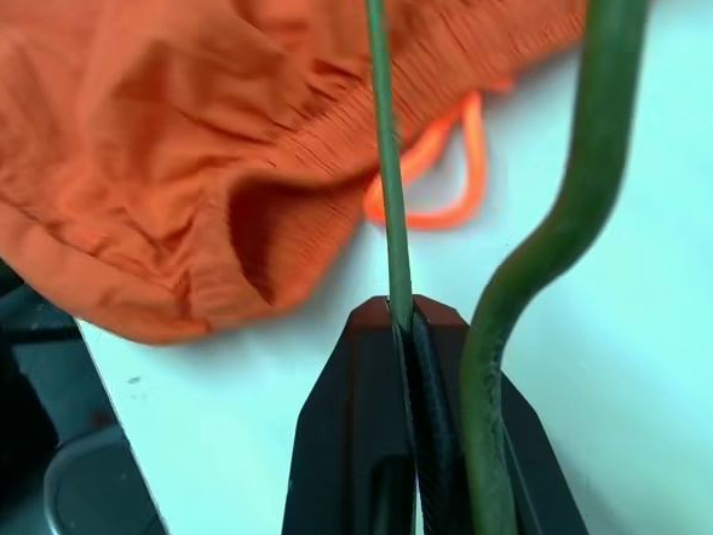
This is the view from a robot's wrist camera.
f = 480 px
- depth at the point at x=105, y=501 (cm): 26.8
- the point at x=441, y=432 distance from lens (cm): 6.3
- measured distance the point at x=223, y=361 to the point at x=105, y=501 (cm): 18.7
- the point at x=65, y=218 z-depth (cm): 15.6
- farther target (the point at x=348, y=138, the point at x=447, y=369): point at x=348, y=138
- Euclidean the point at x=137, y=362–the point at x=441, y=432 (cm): 12.4
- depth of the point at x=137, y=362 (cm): 15.5
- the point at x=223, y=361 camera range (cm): 15.0
